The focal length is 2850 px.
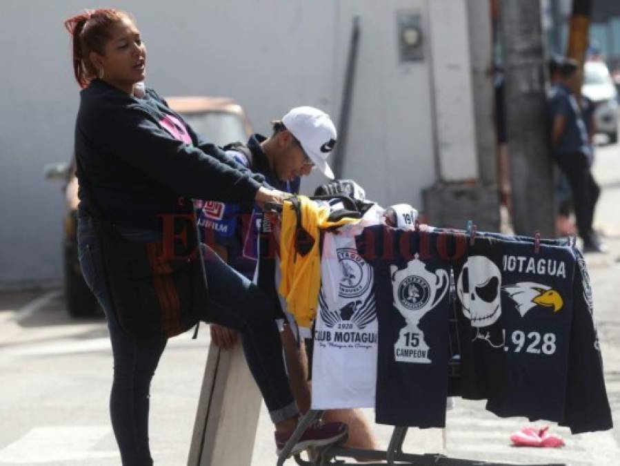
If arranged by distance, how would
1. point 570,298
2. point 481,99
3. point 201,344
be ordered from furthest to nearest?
point 481,99, point 201,344, point 570,298

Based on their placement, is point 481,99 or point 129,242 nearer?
point 129,242

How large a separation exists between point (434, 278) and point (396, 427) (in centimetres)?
59

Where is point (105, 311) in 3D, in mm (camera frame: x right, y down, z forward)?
(-700, 267, 9781)

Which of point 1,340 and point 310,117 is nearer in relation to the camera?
point 310,117

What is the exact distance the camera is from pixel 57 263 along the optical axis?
2737cm

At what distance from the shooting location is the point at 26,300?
81.6 feet

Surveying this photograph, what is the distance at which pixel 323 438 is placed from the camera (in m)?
10.0

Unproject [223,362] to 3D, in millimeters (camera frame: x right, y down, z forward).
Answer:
(-319, 476, 10484)

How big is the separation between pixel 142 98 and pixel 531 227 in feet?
53.3

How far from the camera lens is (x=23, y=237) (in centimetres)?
2730

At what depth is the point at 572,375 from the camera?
933 centimetres

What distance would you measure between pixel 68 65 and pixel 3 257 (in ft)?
6.45

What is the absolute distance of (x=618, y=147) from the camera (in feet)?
192

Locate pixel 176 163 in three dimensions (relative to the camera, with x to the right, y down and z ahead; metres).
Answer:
(-0.44, -0.23, 9.33)

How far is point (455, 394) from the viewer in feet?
31.2

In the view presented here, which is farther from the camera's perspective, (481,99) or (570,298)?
(481,99)

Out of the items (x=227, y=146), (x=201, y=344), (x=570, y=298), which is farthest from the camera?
(x=201, y=344)

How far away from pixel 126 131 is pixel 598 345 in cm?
171

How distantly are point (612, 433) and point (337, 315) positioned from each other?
3.86m

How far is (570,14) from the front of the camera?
94.2 feet

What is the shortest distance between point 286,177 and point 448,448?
254 centimetres

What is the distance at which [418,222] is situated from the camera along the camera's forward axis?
9891mm
